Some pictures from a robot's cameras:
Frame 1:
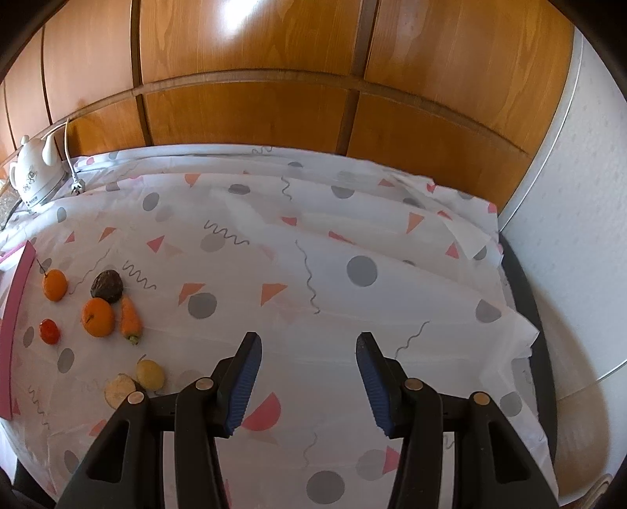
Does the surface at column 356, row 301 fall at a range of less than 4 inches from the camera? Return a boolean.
False

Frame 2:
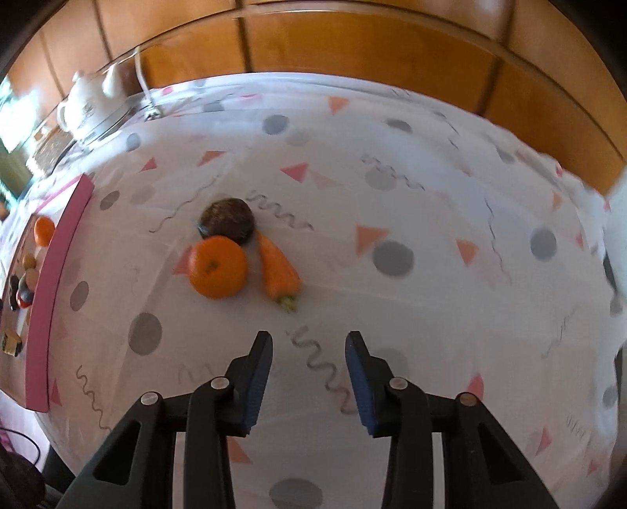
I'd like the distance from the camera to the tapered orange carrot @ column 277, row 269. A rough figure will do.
6 inches or so.

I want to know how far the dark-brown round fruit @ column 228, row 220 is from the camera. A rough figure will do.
6 inches from the camera.

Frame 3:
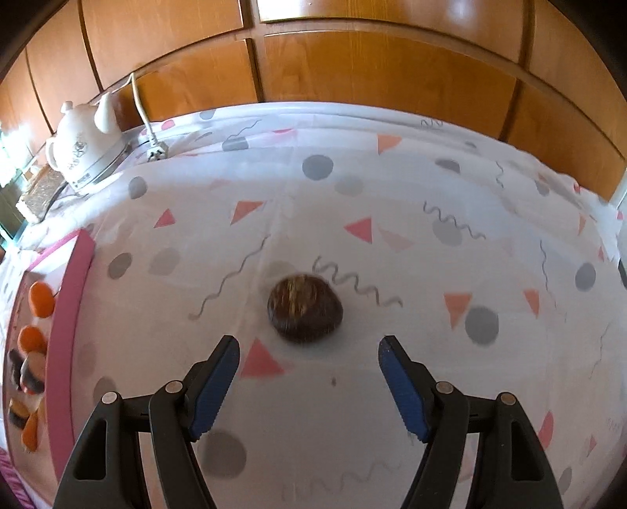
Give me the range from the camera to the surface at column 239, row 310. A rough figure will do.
Maybe 6 inches.

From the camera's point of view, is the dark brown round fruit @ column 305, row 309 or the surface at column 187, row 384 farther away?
The dark brown round fruit @ column 305, row 309, it's more distant.

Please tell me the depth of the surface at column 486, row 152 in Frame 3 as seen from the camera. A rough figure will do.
10 inches.

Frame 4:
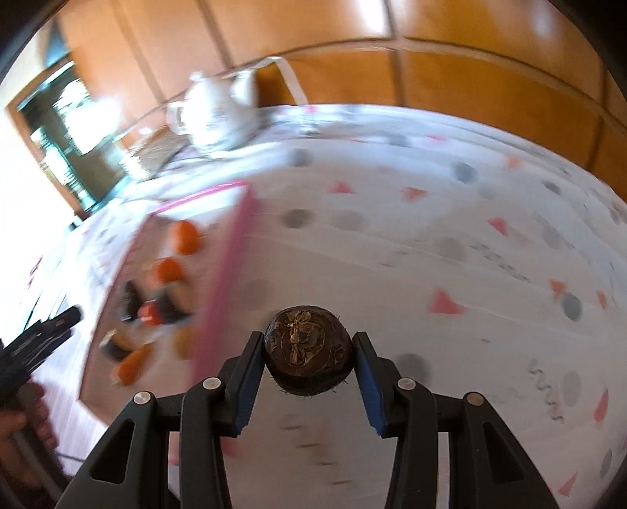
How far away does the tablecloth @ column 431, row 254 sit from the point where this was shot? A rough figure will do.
8 inches or so.

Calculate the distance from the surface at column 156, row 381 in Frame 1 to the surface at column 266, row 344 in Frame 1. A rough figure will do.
roughly 4 inches

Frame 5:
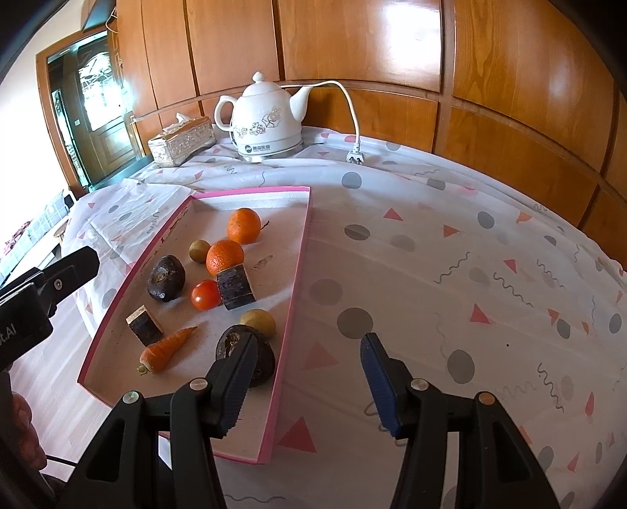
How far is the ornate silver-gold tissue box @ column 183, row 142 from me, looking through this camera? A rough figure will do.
Close to 20 inches.

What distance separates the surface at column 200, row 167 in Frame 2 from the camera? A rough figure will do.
Approximately 9 inches.

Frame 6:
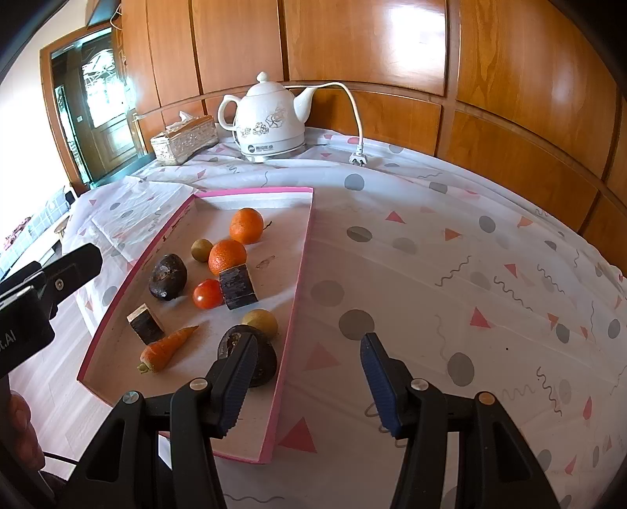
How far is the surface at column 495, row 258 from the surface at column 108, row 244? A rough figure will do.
It comes to 23 inches.

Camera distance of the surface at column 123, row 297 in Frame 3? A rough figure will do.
It's about 6 inches away.

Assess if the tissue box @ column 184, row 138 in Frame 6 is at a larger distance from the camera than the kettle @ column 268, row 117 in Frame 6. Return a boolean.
True

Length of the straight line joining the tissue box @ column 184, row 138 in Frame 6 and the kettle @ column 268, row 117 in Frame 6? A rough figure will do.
11 inches

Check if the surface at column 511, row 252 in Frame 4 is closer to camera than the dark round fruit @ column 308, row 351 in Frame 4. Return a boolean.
False

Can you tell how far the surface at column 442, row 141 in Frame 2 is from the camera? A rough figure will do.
The surface at column 442, row 141 in Frame 2 sits about 8 inches away.

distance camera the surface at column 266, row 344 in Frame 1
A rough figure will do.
About 8 inches from the camera.

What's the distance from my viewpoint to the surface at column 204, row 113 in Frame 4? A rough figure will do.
Approximately 14 inches.

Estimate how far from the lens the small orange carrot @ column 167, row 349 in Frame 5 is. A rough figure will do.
Roughly 7 inches.

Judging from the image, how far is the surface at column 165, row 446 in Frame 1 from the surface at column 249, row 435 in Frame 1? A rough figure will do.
Around 3 inches.

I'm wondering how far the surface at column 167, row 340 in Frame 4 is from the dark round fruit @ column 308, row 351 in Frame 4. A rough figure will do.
About 7 inches, straight-line.

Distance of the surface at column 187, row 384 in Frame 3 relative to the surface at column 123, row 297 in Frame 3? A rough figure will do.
I get 6 inches.

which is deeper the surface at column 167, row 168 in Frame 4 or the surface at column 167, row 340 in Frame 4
The surface at column 167, row 168 in Frame 4 is further.

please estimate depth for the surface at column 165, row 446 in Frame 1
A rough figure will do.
That's 5 inches.

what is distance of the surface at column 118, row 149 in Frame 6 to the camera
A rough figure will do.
It's about 82 inches away.

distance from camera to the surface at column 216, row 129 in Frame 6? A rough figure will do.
The camera is 23 inches from the surface at column 216, row 129 in Frame 6.

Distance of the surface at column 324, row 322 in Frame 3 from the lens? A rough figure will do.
Around 5 inches.

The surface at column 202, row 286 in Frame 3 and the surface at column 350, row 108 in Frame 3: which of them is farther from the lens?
The surface at column 350, row 108 in Frame 3 is the more distant one.

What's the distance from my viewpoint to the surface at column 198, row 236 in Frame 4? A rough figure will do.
Its depth is about 10 inches.

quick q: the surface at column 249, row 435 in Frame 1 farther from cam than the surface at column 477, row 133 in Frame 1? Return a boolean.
False

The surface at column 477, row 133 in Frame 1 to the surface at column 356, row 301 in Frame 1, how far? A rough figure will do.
Approximately 14 inches.

